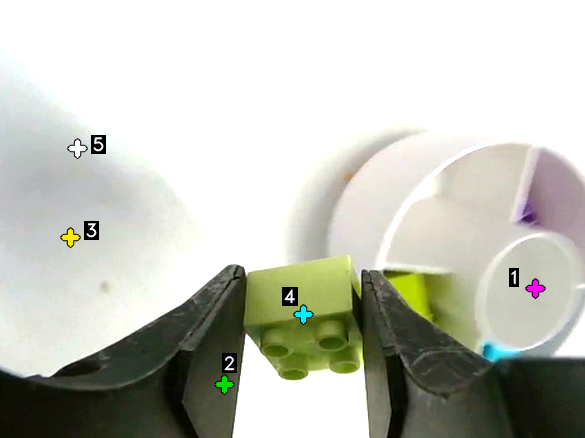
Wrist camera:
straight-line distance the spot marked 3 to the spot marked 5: 5.1 cm
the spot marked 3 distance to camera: 28.5 cm
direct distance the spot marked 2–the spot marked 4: 3.2 cm
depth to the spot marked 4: 13.7 cm
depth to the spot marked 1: 26.5 cm
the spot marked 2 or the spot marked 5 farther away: the spot marked 5
